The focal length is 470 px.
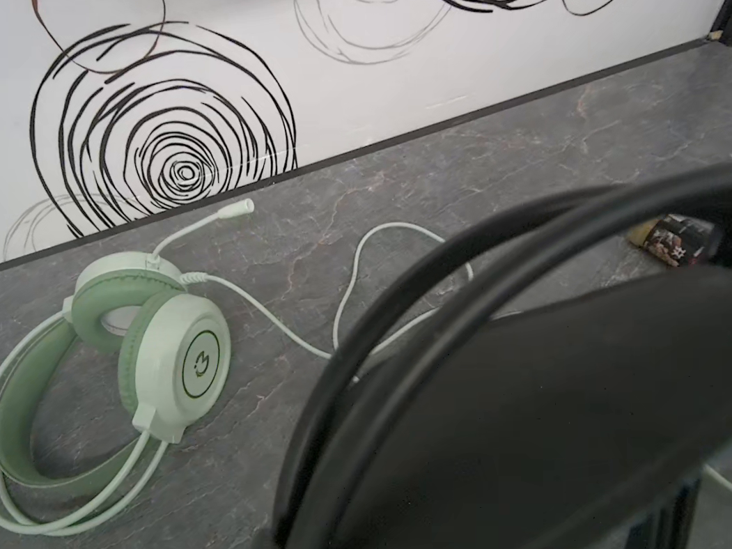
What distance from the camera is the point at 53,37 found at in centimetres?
42.9

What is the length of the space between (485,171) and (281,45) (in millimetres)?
268

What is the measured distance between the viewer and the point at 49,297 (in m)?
0.474

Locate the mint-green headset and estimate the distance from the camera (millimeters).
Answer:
(184, 364), 335 millimeters

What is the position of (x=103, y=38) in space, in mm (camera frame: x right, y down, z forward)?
(-272, -228, 449)

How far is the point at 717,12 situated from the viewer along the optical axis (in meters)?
0.720

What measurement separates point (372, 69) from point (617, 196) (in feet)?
1.813

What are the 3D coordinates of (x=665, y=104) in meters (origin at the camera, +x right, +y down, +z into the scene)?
(0.350, -0.189, 0.624)

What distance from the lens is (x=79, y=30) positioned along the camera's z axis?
43.5 centimetres

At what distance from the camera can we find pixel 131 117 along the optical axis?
1.663ft

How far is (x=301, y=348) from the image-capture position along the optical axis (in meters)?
0.426

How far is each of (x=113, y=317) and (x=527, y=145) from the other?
0.490 m

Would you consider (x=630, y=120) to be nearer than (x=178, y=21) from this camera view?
No

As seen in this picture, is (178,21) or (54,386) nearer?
(54,386)

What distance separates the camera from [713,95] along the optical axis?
62.7cm

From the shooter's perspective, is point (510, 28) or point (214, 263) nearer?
point (214, 263)

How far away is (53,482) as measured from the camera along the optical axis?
0.310m

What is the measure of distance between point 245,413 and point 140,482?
9.6 centimetres
